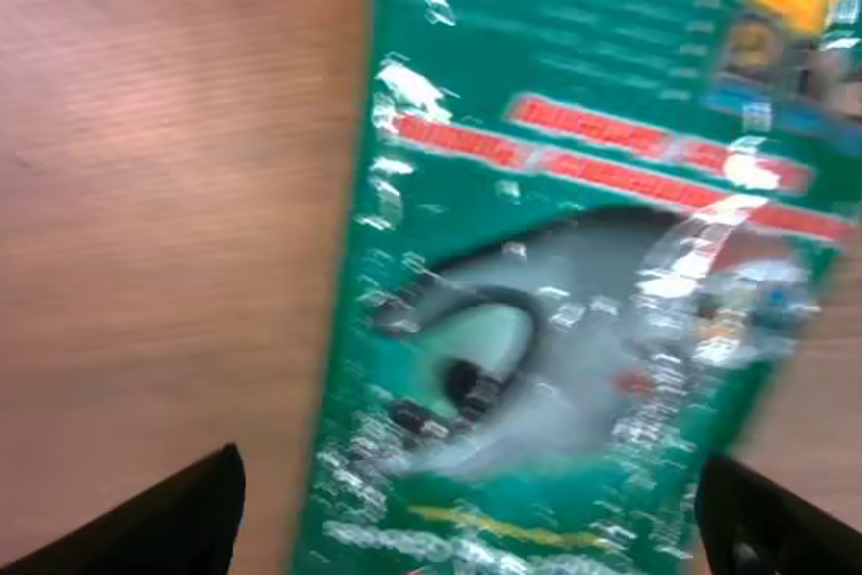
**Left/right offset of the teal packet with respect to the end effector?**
Right 43 millimetres

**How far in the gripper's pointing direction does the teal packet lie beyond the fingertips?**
70 millimetres

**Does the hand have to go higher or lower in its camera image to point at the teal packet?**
Up

